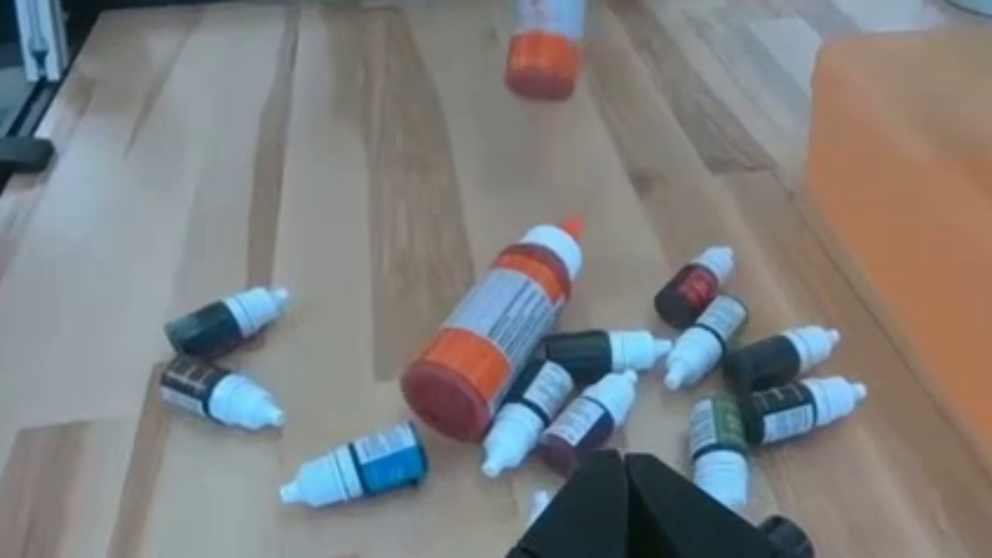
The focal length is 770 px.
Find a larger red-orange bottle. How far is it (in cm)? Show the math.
Position in the image: (542, 64)
Edge pixels: (517, 6), (585, 14)
Size in pixels = sqrt((585 - 517)^2 + (14 - 6)^2) = 68 px
True size ≈ 3.1 cm
Distance from the camera = focal length * true size / size in pixels = 770 * 3.1 / 68 = 35.1 cm
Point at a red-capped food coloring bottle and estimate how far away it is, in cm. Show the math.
Position in the image: (460, 376)
Edge pixels: (465, 298), (536, 343)
Size in pixels = sqrt((536 - 465)^2 + (343 - 298)^2) = 84 px
True size ≈ 3.1 cm
Distance from the camera = focal length * true size / size in pixels = 770 * 3.1 / 84 = 28.4 cm
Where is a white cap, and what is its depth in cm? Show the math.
Position in the image: (242, 404)
Edge pixels: (211, 392), (282, 415)
Size in pixels = sqrt((282 - 211)^2 + (415 - 392)^2) = 75 px
True size ≈ 2.7 cm
Distance from the camera = focal length * true size / size in pixels = 770 * 2.7 / 75 = 27.7 cm
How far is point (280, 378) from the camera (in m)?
0.300
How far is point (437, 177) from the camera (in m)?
0.400
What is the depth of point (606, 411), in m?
0.267
